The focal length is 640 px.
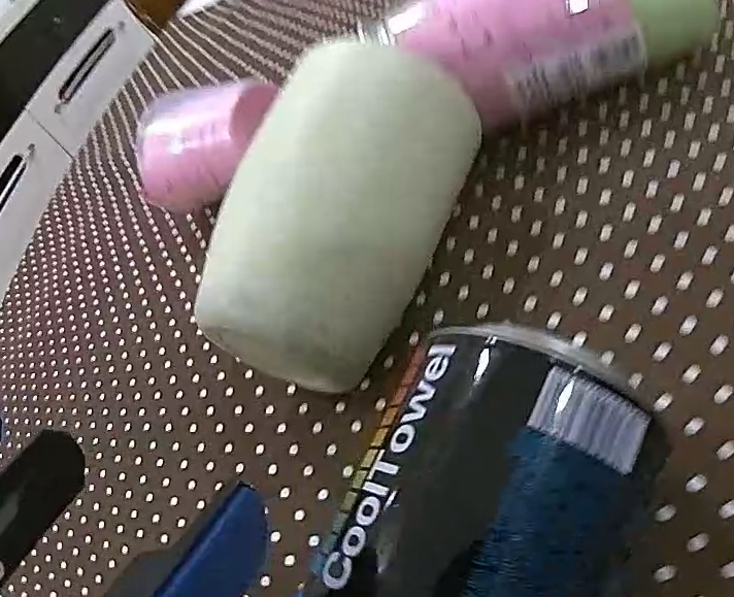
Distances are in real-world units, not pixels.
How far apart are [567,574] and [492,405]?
36 millimetres

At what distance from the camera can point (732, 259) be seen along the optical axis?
17.2 centimetres

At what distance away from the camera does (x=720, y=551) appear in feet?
0.429

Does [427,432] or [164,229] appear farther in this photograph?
[164,229]

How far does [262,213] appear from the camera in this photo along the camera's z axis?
19.2 centimetres

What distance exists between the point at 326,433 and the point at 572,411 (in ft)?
0.398

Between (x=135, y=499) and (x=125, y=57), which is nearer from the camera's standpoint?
(x=135, y=499)

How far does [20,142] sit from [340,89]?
1.262 m

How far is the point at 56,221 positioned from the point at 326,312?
1.353 feet

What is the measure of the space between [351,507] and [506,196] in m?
0.150

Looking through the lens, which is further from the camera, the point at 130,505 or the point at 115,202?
the point at 115,202

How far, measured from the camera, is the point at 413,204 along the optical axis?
0.654ft

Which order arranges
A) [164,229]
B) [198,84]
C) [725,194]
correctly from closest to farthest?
[725,194] → [164,229] → [198,84]

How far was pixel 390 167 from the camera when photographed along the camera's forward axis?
19.5 cm

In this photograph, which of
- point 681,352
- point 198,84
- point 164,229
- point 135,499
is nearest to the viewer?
point 681,352

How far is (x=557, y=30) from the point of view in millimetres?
207

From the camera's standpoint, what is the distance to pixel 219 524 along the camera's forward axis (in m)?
0.102

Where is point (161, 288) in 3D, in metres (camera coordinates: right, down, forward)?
(-0.114, -0.006, 0.338)

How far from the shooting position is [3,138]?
115.3 cm

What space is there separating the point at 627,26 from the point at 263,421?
7.86 inches

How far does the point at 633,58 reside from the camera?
0.212m

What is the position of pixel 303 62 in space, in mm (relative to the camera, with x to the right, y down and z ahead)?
(-26, -84, 219)

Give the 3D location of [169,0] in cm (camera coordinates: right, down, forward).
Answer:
(-29.0, -39.8, 78.0)
